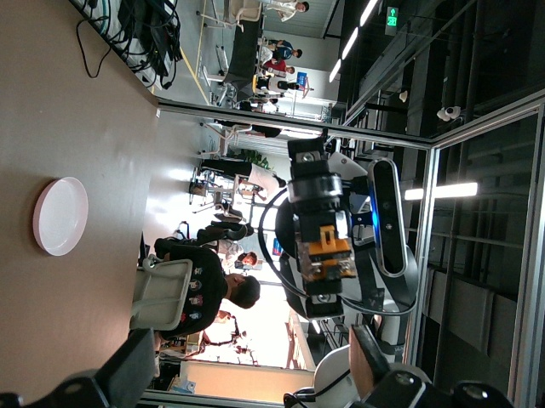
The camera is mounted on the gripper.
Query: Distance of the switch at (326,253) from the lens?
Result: 21.1 cm.
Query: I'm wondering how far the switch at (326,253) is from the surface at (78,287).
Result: 90.0 cm.
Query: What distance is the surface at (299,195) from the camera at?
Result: 21.5 cm.
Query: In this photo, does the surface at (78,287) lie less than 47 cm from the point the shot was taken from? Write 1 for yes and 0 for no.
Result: 0
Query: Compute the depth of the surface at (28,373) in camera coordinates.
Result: 72.0 cm.
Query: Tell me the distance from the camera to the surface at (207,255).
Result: 204.4 cm.
